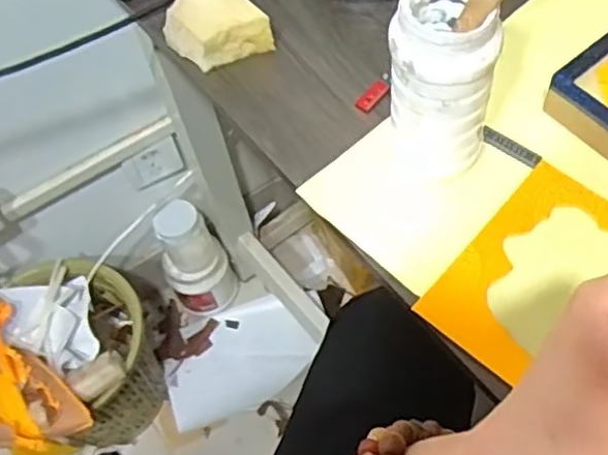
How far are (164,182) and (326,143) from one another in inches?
21.08

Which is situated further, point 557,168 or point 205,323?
point 205,323

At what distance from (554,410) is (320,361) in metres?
0.400

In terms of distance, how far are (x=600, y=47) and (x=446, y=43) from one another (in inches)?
9.21

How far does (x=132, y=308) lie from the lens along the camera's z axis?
3.552 feet

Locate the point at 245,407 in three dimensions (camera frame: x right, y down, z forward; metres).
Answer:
(-0.100, 0.317, 1.227)

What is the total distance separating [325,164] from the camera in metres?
0.595

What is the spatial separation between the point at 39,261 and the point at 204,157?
31.5 cm

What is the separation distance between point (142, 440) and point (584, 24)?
967 mm

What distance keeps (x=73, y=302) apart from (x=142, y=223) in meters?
0.175

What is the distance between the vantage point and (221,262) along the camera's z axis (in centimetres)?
122.9

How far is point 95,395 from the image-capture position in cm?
96.8

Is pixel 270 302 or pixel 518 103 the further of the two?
pixel 270 302

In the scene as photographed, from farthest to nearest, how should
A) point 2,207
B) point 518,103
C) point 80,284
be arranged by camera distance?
point 80,284 → point 2,207 → point 518,103

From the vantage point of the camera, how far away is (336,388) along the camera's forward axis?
62.2 centimetres

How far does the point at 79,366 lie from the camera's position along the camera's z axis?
98.3cm

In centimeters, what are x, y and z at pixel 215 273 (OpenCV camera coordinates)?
(-15.3, 8.0, 122.2)

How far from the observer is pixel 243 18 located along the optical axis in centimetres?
62.2

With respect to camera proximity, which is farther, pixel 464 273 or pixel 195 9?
pixel 195 9

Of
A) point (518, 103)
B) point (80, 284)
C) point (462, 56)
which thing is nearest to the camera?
point (462, 56)

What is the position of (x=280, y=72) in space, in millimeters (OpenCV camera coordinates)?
(-21, -147, 649)

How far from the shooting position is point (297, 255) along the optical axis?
4.428 ft

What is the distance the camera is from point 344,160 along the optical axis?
1.925 ft
